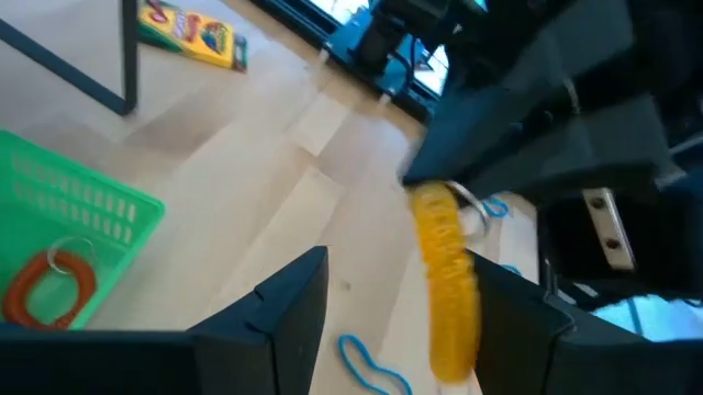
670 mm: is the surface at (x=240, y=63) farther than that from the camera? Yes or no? No.
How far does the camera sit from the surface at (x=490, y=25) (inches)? The depth is 5.1 in.
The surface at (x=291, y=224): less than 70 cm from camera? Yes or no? Yes.
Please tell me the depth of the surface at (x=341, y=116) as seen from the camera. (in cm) Around 45.9 cm.
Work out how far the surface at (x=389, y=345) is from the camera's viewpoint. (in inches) Close to 12.3 in.
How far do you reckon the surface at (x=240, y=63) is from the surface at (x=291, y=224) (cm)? Just about 21.7 cm.
